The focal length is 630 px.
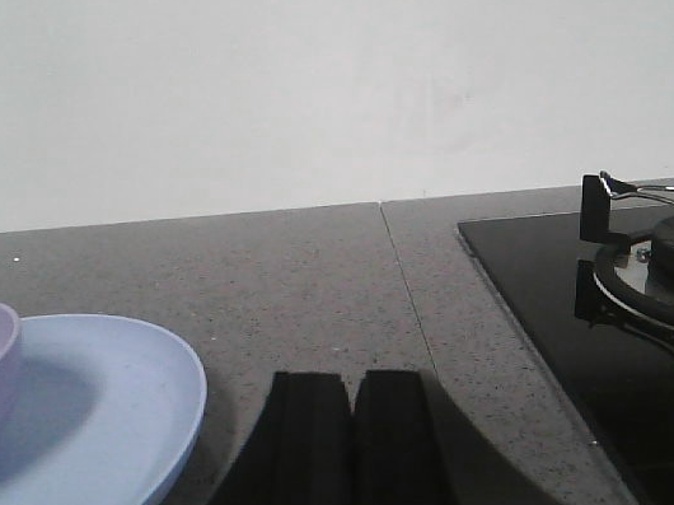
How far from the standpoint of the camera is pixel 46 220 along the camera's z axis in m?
0.643

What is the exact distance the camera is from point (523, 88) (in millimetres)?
611

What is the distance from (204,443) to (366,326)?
132 mm

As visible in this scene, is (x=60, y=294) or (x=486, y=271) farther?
(x=60, y=294)

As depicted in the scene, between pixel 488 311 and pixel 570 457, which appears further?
pixel 488 311

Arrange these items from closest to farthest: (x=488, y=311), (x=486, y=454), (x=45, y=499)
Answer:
(x=486, y=454) → (x=45, y=499) → (x=488, y=311)

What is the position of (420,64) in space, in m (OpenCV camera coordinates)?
(0.080, -0.179, 0.601)

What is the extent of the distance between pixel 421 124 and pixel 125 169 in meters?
0.294

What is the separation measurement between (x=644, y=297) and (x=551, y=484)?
6.52 inches

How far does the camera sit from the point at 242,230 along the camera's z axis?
58.7 centimetres

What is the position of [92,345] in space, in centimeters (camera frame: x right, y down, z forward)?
(-13.6, 5.2, 35.8)

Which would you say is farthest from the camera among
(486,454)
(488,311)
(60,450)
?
(488,311)

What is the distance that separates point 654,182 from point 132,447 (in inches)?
22.06

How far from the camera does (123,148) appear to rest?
62.0cm

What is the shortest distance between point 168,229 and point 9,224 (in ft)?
0.555

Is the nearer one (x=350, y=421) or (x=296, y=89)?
(x=350, y=421)

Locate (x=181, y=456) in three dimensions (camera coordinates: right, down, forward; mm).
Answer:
(-59, 77, 243)

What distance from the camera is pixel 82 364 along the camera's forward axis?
0.351 metres

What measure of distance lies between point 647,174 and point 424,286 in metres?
0.344

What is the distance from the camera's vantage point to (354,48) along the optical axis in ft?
1.949

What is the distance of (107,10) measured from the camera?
0.579m

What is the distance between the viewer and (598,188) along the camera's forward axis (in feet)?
1.416

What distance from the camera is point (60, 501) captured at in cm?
26.1
